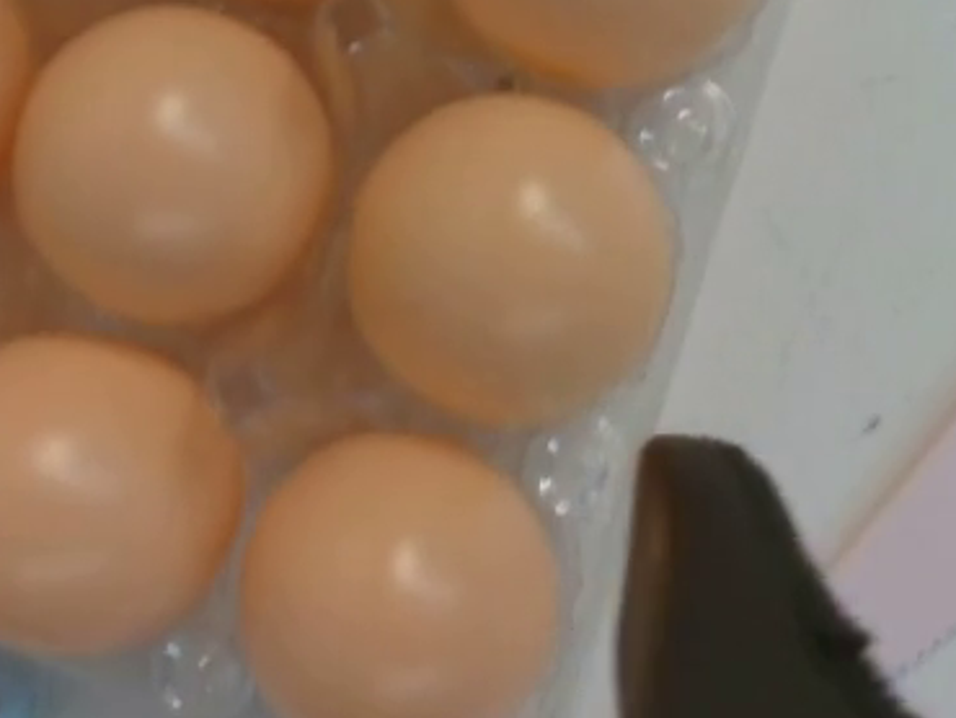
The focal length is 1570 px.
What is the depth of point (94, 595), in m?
0.210
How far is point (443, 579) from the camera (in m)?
0.200
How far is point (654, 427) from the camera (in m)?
0.256
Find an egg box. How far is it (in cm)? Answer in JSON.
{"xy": [691, 130], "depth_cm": 24.7}
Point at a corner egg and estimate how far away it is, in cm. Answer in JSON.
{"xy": [399, 603], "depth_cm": 19.8}
